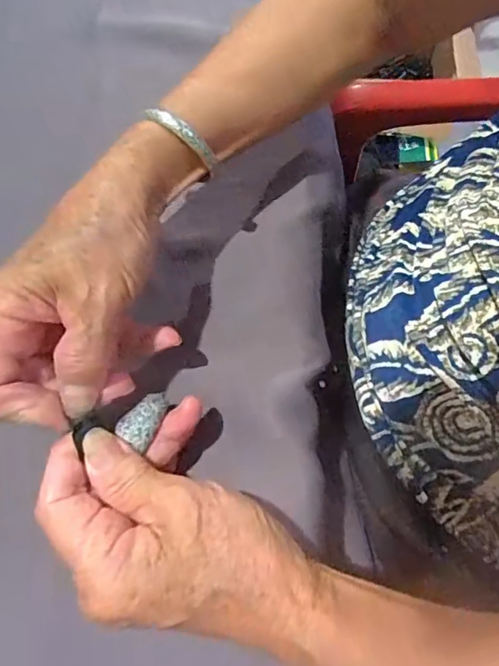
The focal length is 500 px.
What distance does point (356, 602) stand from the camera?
24.6 centimetres

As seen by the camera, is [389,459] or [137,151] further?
[389,459]

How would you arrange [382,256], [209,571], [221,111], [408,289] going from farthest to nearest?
1. [382,256]
2. [408,289]
3. [221,111]
4. [209,571]

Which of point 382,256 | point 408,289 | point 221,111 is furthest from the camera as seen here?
point 382,256

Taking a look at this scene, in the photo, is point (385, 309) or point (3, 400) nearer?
point (3, 400)

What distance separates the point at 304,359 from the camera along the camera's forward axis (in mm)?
316

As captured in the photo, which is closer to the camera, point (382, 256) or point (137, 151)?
point (137, 151)

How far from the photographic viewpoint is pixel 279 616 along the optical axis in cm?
23.4

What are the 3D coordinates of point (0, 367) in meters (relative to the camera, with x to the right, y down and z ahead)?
(-0.104, 0.010, 0.247)

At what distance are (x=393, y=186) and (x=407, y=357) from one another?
0.650 ft

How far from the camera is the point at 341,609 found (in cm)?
24.1

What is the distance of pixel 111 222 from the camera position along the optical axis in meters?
0.245

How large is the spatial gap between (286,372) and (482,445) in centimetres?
11.7

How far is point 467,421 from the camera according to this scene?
0.905 feet

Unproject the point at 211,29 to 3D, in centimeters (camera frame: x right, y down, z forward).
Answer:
(-3.6, -26.5, 40.8)

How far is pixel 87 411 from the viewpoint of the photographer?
0.268 m

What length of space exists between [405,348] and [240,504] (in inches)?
4.87

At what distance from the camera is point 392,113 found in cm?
40.1

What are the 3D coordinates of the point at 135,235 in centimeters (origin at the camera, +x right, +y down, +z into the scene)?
(-5.3, -4.9, 25.0)

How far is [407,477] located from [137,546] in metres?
0.161

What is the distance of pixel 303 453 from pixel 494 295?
138mm

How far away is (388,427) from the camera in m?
0.326

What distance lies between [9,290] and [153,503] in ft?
0.366
